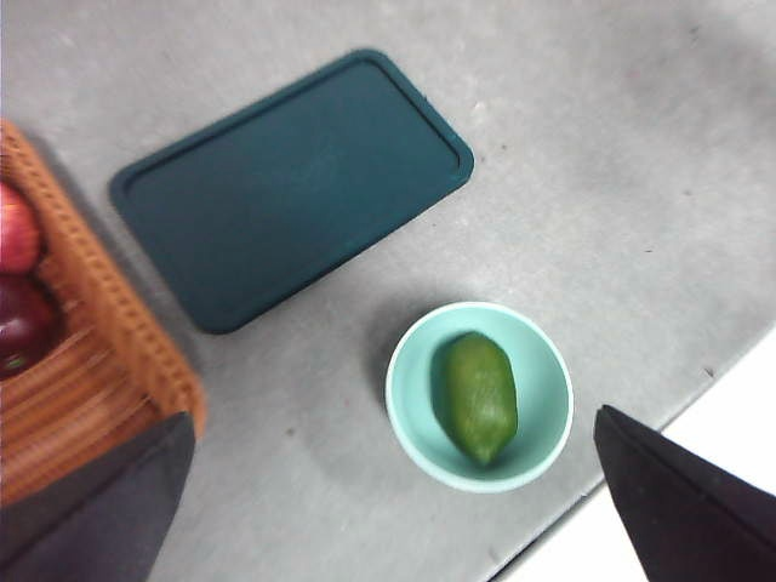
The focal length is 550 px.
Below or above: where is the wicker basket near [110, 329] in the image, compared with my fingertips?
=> above
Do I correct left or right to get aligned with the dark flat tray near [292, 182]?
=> left
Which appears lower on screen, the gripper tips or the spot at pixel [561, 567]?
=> the spot at pixel [561, 567]
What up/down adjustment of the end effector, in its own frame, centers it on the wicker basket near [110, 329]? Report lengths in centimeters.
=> down 7.8 centimeters
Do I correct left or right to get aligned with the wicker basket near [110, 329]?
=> left
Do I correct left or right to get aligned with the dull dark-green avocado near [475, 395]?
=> right
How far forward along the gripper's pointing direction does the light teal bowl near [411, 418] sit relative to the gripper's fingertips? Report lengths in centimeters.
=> 21.8 centimeters
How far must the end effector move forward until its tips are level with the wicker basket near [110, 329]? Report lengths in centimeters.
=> 22.4 centimeters
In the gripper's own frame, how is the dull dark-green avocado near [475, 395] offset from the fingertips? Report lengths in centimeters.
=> right 5.0 centimeters, down 12.0 centimeters and forward 20.9 centimeters
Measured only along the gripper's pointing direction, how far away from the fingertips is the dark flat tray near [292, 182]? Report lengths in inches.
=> 13.8 inches
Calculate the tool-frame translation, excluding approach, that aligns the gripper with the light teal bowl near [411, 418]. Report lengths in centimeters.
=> right 0.9 centimeters and down 14.3 centimeters
